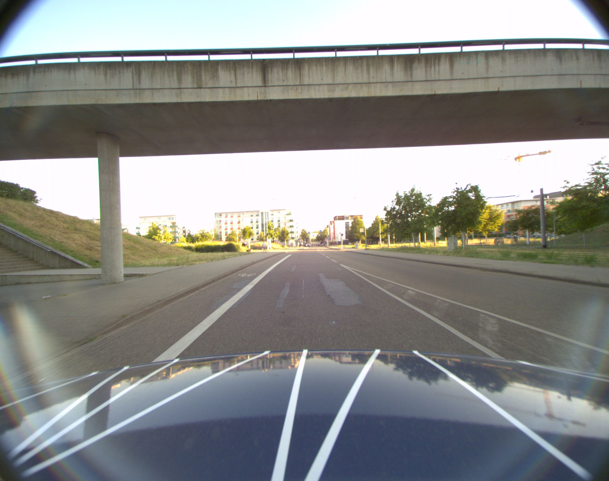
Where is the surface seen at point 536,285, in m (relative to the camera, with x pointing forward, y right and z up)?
(7.27, 7.83, -1.45)

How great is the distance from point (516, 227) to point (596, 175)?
9626 millimetres

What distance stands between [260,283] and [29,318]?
5.74m

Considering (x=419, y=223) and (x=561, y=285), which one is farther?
(x=419, y=223)

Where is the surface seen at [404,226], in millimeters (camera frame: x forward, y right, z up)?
(25428, 11688, 1978)

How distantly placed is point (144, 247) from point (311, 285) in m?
22.2

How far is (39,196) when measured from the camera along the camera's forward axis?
19.1 metres

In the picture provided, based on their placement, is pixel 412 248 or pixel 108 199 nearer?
pixel 108 199

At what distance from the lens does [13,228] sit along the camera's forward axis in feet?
43.4

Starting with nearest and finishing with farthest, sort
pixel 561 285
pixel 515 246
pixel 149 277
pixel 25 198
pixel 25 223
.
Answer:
pixel 561 285
pixel 149 277
pixel 25 223
pixel 25 198
pixel 515 246

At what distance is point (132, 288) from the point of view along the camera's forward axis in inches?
299

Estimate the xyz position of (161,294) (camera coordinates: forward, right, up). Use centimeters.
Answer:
(664, -448, -160)

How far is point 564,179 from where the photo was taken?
22.5 meters

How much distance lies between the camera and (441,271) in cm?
1088

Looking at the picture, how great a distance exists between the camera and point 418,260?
15385 millimetres

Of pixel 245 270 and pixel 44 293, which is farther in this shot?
pixel 245 270

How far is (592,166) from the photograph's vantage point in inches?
806

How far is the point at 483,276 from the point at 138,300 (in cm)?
1285

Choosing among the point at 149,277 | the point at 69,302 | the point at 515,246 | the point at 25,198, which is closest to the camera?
the point at 69,302

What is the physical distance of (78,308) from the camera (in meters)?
5.36

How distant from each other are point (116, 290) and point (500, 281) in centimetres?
1377

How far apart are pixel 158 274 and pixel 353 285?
374 inches

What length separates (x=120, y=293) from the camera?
22.3 feet
